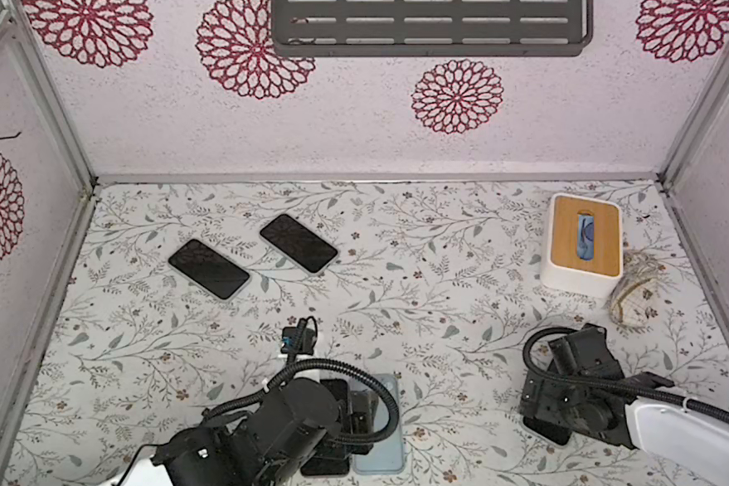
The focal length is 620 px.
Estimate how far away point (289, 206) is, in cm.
118.7
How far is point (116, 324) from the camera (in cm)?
102.8
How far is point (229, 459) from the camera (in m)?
0.571
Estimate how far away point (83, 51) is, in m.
1.048
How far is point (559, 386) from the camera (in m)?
0.843
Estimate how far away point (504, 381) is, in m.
0.964
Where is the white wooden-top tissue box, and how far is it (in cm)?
(585, 235), 110.5 cm
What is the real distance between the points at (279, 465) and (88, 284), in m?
0.650
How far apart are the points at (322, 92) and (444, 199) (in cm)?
31.4
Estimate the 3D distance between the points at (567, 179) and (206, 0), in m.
0.764
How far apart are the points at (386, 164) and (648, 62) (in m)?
0.511
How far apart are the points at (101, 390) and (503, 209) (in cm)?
77.4
